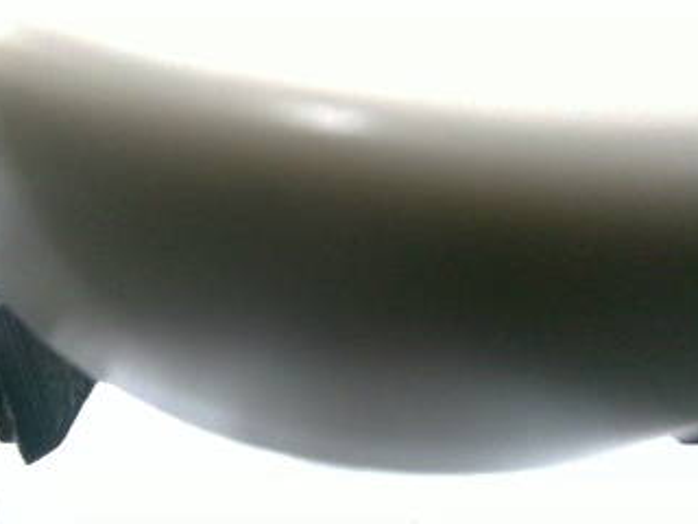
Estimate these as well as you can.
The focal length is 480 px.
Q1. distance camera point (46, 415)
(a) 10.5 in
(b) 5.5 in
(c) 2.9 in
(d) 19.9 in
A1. (c)

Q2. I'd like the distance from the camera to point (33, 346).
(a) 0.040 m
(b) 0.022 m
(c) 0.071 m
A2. (c)

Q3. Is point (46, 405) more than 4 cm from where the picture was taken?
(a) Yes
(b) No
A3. (a)

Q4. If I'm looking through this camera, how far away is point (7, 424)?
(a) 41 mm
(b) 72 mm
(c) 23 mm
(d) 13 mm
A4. (b)

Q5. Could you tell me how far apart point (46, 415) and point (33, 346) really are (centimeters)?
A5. 1.2 cm

